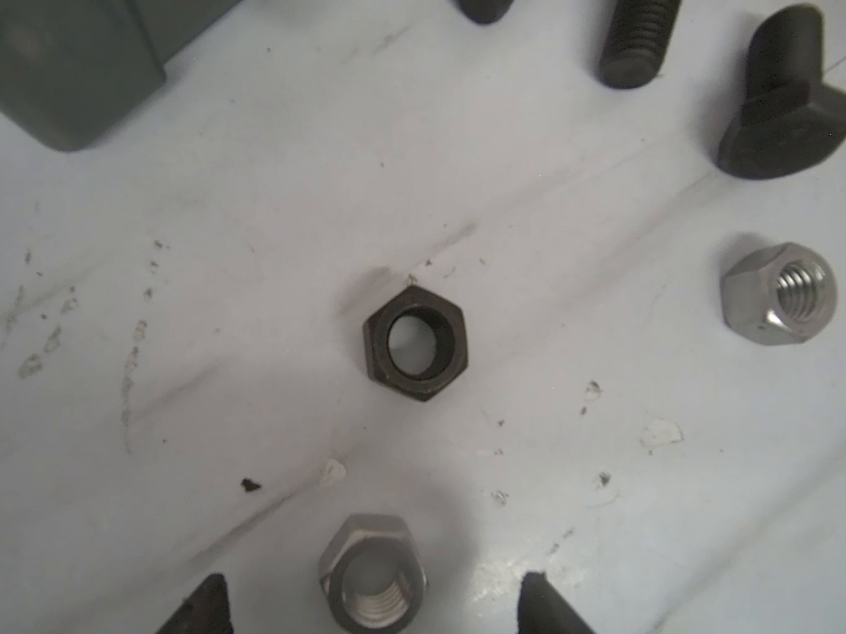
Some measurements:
the black hex nut located at x=421, y=303 width across - 1.0 inches
depth of the silver nut located at x=781, y=285 - 4.6 inches
